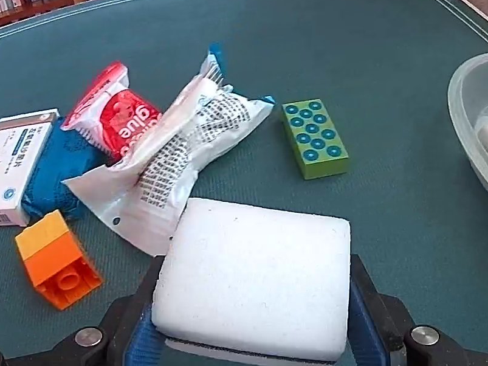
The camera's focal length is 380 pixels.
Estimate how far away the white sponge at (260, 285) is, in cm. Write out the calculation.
Physical size ~ 5.1 cm
Opposite edges: (159, 271), (349, 299)
Apparent size = sqrt((349 - 159)**2 + (299 - 271)**2) = 192 px
Depth = focal length * physical size / apparent size = 380 * 5.1 / 192 = 10.1 cm
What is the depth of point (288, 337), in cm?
8.5
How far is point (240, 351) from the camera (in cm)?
8.7
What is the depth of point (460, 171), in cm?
23.1
